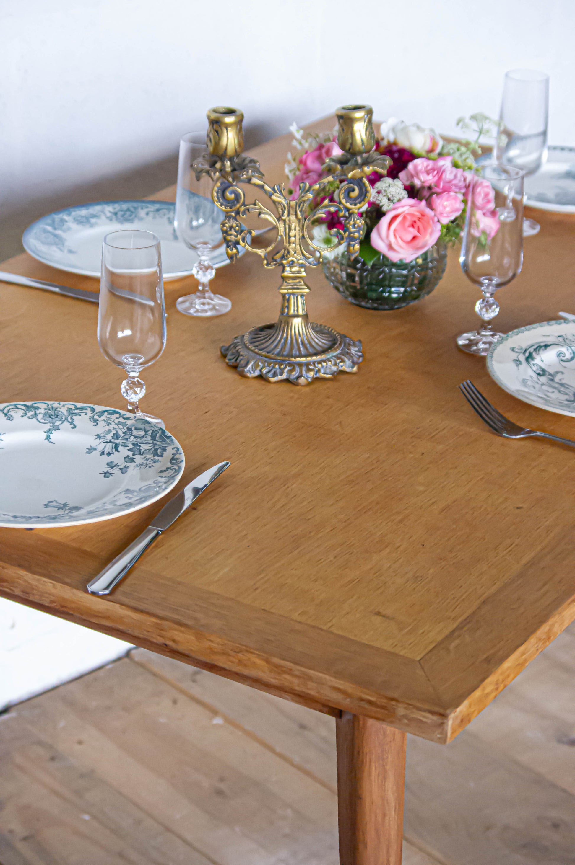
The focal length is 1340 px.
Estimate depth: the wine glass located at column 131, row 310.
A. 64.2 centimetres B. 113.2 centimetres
B

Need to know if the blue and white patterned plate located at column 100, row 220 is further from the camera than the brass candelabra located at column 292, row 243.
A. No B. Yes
B

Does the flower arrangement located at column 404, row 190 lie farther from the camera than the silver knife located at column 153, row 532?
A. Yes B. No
A

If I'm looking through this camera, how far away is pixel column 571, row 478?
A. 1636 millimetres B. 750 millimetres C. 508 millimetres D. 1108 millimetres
D

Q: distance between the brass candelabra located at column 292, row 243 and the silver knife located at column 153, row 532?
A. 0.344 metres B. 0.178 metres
A

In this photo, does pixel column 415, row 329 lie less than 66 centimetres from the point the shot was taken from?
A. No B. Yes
A

